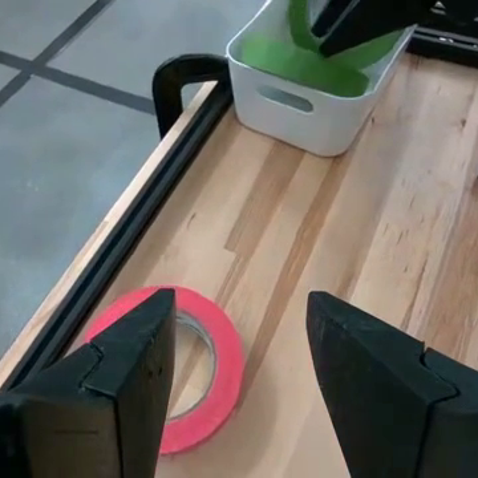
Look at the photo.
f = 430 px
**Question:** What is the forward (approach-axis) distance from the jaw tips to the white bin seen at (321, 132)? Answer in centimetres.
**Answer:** 32.4

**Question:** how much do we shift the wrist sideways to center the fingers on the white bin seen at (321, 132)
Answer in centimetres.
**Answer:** right: 10.0

